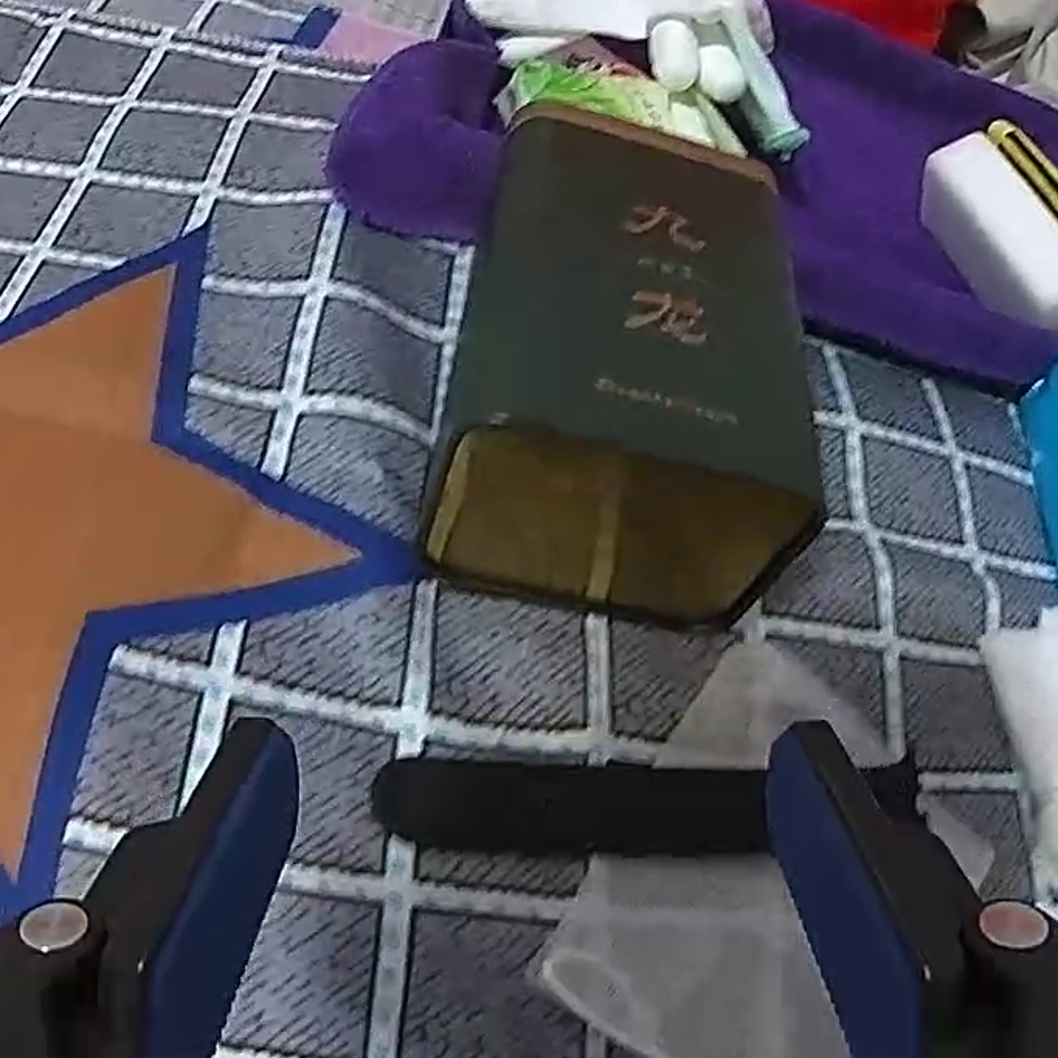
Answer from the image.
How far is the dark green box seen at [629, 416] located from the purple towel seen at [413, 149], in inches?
5.1 inches

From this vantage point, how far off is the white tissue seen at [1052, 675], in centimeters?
24.6 centimeters

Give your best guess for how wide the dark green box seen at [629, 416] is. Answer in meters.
0.077 meters

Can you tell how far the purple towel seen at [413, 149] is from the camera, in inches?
10.5 inches

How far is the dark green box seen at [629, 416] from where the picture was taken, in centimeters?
18.5 centimeters

